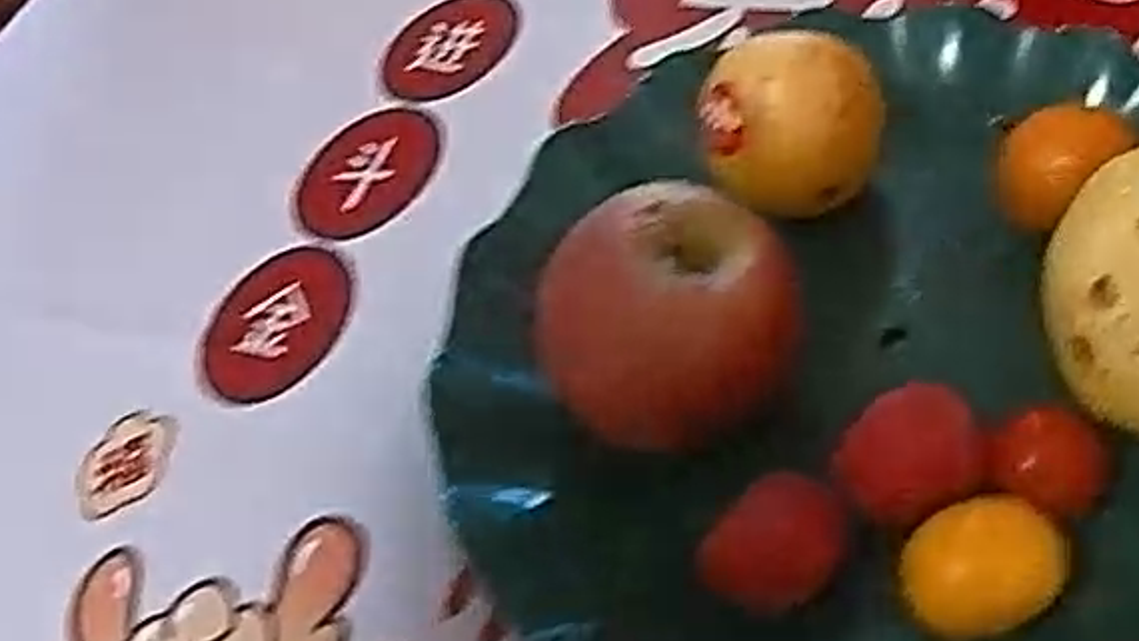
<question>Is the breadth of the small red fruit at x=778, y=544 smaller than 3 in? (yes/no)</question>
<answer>Yes.</answer>
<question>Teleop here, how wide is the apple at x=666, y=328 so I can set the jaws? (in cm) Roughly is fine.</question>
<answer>6</answer>
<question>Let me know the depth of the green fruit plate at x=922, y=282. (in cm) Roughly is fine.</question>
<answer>33</answer>
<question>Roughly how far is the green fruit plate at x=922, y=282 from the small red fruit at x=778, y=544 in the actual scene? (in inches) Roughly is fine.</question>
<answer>4</answer>
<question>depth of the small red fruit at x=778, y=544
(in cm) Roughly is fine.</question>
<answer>27</answer>
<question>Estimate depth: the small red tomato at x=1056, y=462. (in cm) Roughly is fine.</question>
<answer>27</answer>
